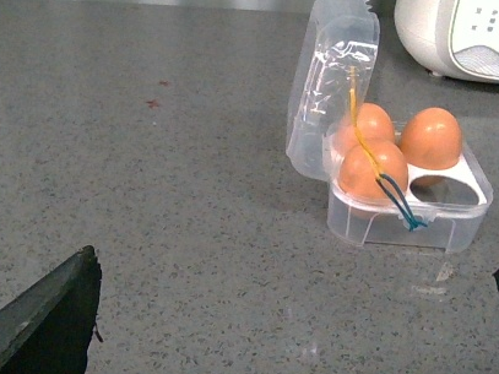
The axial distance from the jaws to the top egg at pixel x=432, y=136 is 21.3 cm.
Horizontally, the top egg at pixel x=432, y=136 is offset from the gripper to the right.
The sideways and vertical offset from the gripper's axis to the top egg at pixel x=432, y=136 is 10.9 cm to the right and 7.9 cm down.
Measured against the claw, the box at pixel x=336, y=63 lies right.
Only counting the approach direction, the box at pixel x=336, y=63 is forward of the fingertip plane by 17.0 cm.
